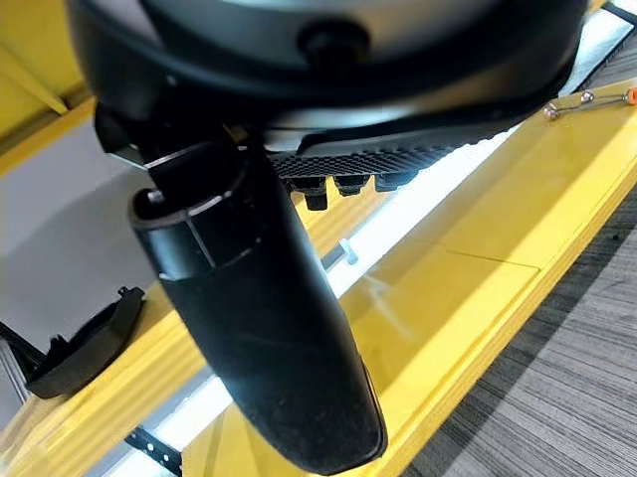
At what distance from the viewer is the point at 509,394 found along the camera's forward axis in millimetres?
576

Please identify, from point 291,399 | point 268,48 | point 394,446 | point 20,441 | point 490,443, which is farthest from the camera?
point 490,443

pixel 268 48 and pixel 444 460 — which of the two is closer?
pixel 268 48

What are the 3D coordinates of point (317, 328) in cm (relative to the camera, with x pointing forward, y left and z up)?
(6.3, 0.0, -1.7)

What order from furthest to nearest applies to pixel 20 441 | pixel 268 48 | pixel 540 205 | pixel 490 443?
pixel 540 205
pixel 490 443
pixel 20 441
pixel 268 48

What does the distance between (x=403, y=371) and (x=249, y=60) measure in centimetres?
57.1

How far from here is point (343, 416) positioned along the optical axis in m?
0.07

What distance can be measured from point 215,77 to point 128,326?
509 millimetres

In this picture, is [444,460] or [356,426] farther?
[444,460]

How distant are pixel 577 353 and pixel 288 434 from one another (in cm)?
70.6

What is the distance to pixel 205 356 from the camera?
0.06 meters

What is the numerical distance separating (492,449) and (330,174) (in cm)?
66.1

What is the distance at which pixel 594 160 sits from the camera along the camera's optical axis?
67.5 centimetres

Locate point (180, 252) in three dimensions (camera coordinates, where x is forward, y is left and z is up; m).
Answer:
(0.052, 0.024, -0.001)

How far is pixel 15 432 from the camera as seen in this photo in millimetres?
392

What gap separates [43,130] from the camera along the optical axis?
0.51 meters

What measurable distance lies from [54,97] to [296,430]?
66.1 centimetres

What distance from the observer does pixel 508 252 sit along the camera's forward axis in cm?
61.1

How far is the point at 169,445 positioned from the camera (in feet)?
2.60

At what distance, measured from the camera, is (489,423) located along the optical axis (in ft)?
1.83

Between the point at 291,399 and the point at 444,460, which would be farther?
the point at 444,460

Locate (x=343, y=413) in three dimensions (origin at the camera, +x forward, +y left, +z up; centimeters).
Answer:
(7.1, -0.6, -3.9)

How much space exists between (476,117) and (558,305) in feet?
2.59
